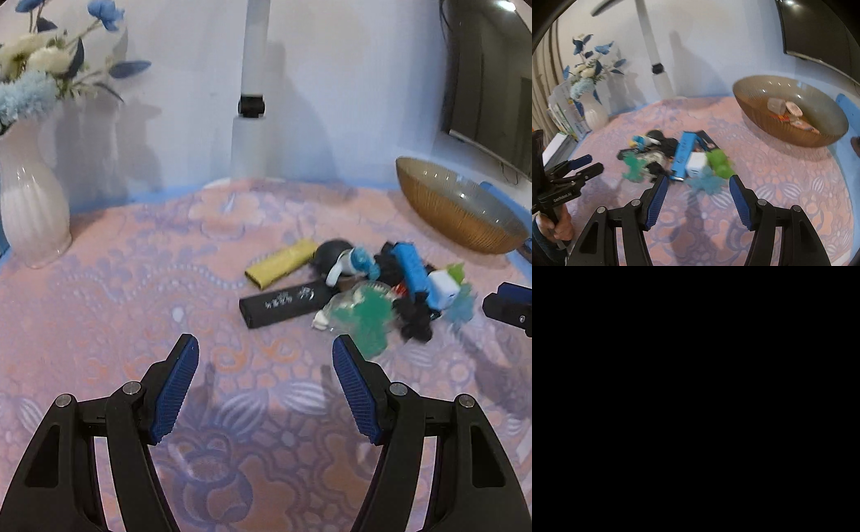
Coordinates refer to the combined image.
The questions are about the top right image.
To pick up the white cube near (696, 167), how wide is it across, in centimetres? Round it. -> 3cm
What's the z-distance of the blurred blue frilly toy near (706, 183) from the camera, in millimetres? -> 156mm
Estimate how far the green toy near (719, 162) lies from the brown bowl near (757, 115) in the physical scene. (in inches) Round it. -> 3in
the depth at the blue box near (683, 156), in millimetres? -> 188mm
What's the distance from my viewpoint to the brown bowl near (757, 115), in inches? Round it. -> 6in
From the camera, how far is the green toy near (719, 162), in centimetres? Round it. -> 16cm
